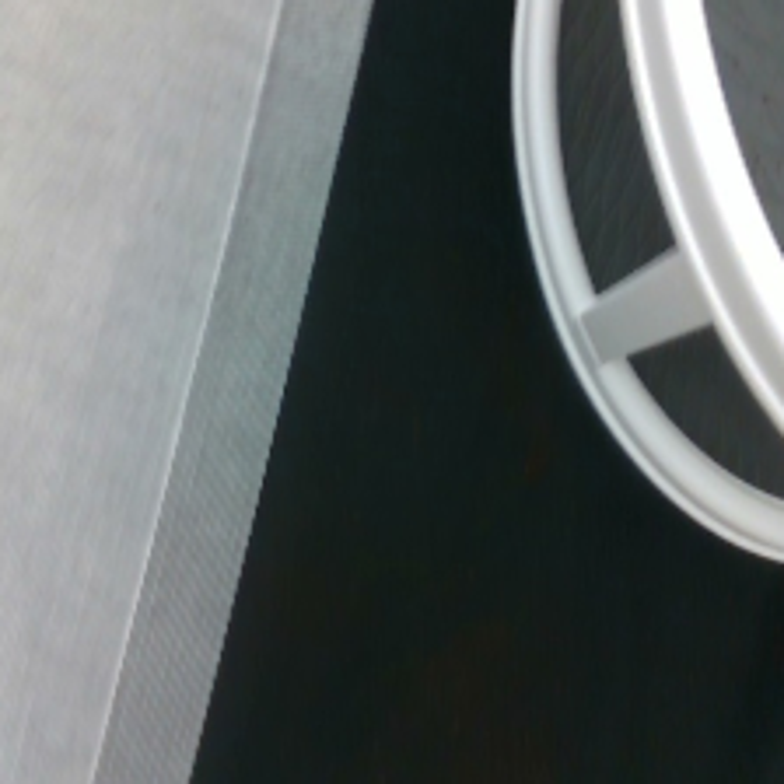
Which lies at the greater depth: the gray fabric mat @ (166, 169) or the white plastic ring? the gray fabric mat
